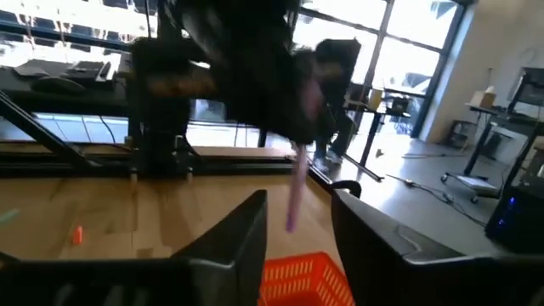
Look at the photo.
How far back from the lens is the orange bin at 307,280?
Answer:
Maybe 14.2 inches.
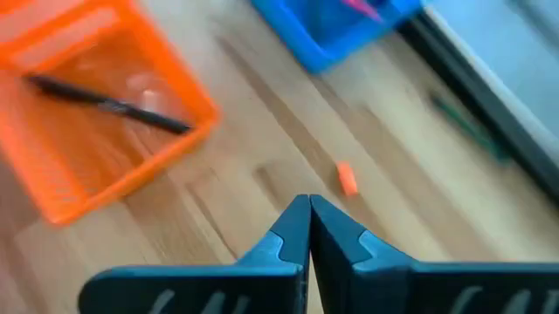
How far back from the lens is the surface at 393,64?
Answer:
Maybe 9.9 inches.
